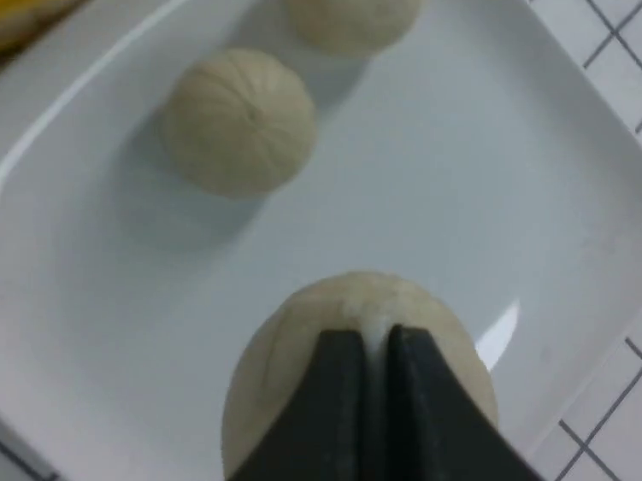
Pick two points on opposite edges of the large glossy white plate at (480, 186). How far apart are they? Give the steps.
Physical span ~ 25.4 cm
Opposite edges: (34, 447), (548, 33)
Span in the image = sqrt((548 - 34)**2 + (447 - 33)**2) = 660 px
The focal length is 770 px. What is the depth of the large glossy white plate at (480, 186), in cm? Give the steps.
Distance from the camera = focal length * physical span / span in the image = 770 * 25.4 / 660 = 29.6 cm
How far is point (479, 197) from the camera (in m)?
0.320
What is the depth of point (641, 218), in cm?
34.9
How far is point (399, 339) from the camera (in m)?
0.109
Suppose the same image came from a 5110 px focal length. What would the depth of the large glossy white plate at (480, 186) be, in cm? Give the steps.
Distance from the camera = focal length * physical span / span in the image = 5110 * 25.4 / 660 = 196.7 cm
